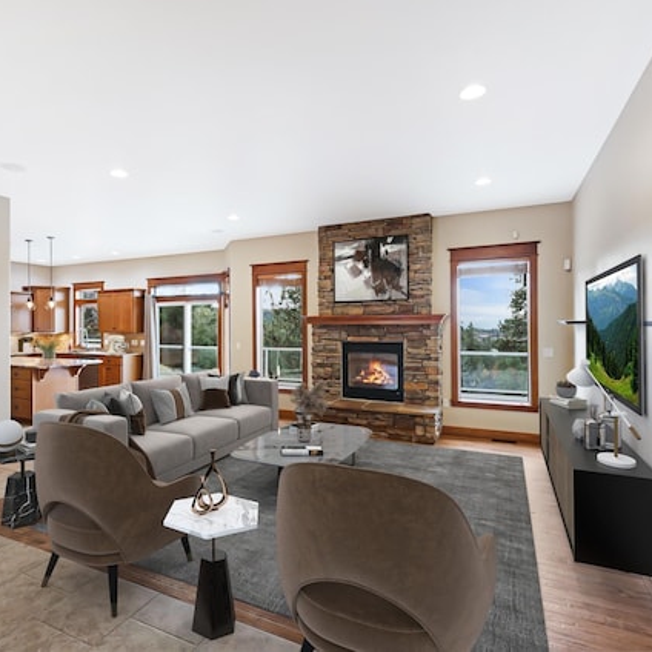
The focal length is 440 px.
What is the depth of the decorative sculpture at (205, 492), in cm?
200.2
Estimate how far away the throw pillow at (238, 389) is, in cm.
534.8
